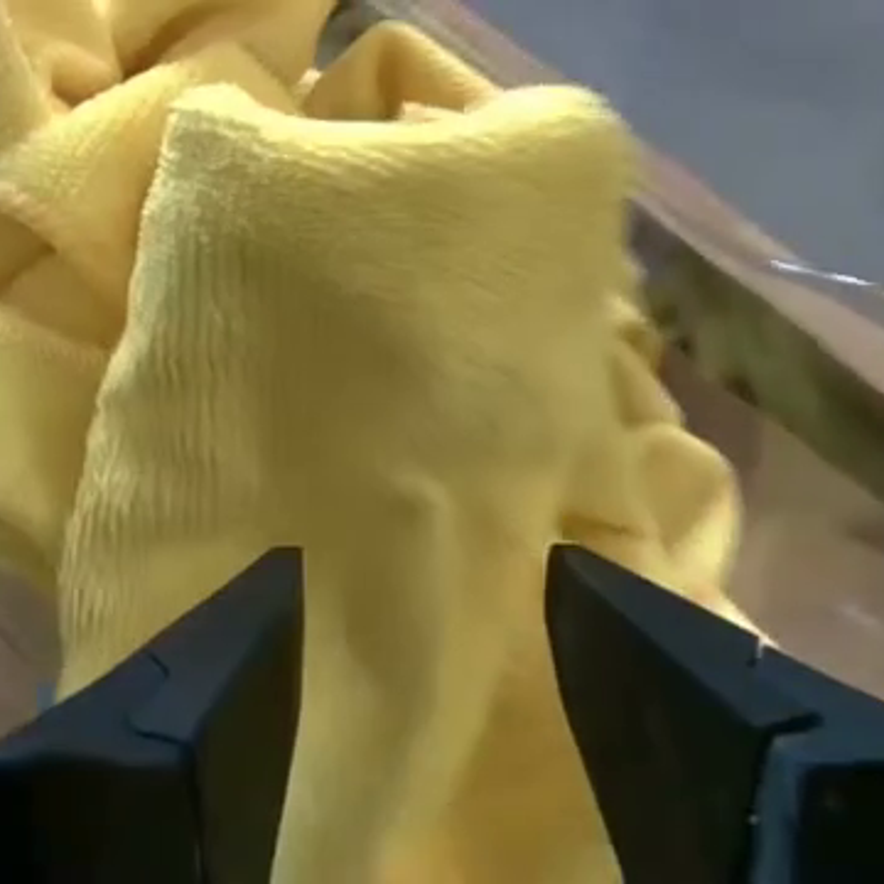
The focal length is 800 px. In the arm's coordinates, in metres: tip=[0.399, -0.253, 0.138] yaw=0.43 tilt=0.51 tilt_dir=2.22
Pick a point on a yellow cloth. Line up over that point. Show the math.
Yellow cloth: pixel (224, 320)
Spot straight below the gripper: (441, 578)
Gap right in the image ≈ -0.029 m
Gap up in the image ≈ 0.034 m
Image right, in the arm's axes = (cos(yaw), sin(yaw)) = (cos(0.43), sin(0.43)) = (0.909, 0.417)
Image up, in the arm's axes = (-sin(yaw), cos(yaw)) = (-0.417, 0.909)
Move = gap right × image right + gap up × image up = -0.029 × (0.909, 0.417) + 0.034 × (-0.417, 0.909) = (-0.041, 0.019) m
Target = tip + move = (0.399, -0.253) + (-0.041, 0.019) = (0.358, -0.234) m
Length of the move = √((-0.041)² + 0.019²) = 0.045 m
Lined up already (within 0.02 m)? 0.045 ≥ 0.02, so no
